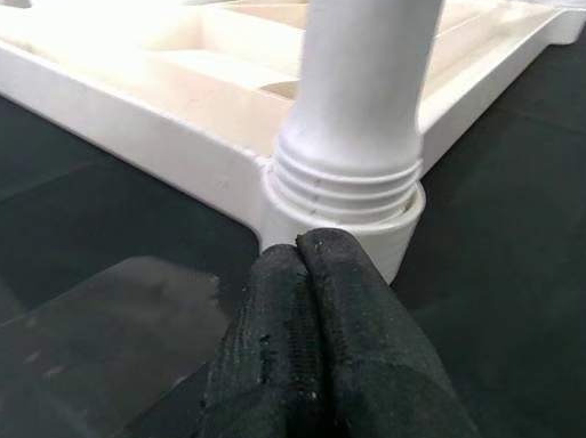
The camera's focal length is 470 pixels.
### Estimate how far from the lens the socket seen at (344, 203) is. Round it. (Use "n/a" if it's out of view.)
13 cm

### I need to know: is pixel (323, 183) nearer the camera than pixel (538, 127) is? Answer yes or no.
Yes

